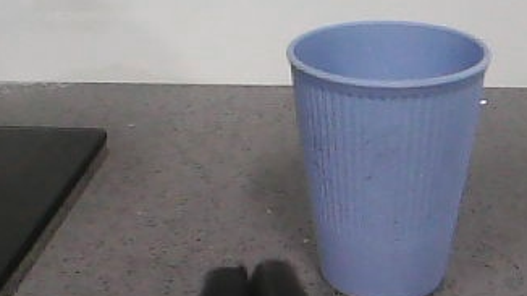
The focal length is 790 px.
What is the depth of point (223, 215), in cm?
41.9
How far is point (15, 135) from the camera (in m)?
0.499
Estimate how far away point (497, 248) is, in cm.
38.1
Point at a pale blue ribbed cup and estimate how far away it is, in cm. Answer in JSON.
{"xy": [387, 91], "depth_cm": 28.6}
